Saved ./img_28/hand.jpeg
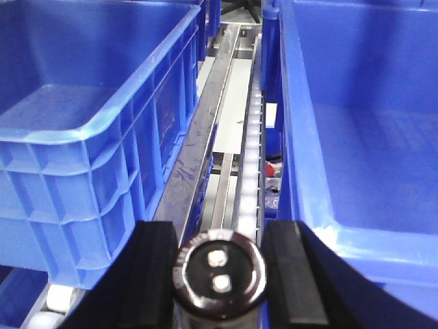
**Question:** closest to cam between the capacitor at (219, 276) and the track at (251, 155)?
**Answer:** Should be the capacitor.

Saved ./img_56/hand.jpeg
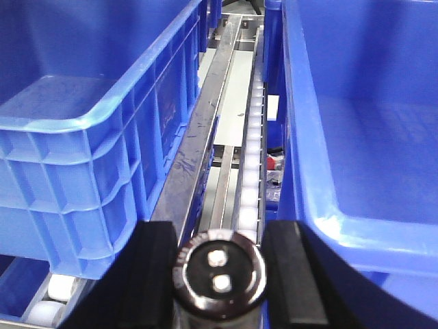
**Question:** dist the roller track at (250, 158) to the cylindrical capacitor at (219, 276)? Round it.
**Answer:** 41 cm or so.

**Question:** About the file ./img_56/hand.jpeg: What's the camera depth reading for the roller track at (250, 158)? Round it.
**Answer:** It's 50 cm away.

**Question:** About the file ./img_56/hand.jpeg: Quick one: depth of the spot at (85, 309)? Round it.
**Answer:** Around 7 cm.

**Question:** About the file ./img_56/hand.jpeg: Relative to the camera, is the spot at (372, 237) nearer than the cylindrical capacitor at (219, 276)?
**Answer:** No.

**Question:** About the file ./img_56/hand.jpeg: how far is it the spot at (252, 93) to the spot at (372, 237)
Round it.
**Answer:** Approximately 54 cm.

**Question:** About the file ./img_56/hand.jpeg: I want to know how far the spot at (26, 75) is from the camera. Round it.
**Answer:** About 60 cm.

